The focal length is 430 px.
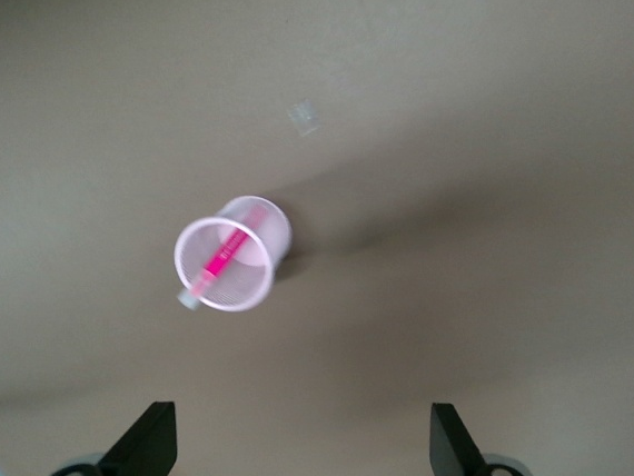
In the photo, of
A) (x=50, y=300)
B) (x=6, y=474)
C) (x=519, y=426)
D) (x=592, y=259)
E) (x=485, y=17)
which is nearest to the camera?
(x=485, y=17)

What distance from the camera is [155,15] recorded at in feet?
1.349

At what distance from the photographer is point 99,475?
10.6cm

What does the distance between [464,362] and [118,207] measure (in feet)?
1.408

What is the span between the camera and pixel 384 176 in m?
0.428

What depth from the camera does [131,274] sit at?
1.696 ft

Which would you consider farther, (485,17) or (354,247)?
(354,247)

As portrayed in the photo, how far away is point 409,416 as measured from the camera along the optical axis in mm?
524

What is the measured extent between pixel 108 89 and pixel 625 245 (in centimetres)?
53.9

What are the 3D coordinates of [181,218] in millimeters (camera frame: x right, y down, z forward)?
(-149, -21, 481)

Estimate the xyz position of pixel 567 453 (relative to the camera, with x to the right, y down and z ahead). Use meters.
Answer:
(0.307, 0.264, 0.506)

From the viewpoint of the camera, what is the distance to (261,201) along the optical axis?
441 mm

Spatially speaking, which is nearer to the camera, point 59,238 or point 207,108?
point 207,108

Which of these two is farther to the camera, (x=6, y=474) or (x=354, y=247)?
(x=6, y=474)

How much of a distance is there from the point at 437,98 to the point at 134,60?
0.295 m

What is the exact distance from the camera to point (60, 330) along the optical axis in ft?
1.852

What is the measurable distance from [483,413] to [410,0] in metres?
0.453

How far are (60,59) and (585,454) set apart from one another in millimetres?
733

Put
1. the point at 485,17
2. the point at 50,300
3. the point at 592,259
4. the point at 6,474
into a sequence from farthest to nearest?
the point at 6,474, the point at 50,300, the point at 592,259, the point at 485,17

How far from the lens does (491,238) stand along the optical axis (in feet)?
1.416

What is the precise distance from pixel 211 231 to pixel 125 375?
286mm

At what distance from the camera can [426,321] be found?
47.6cm

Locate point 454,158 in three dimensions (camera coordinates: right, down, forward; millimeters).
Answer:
(132, -76, 411)
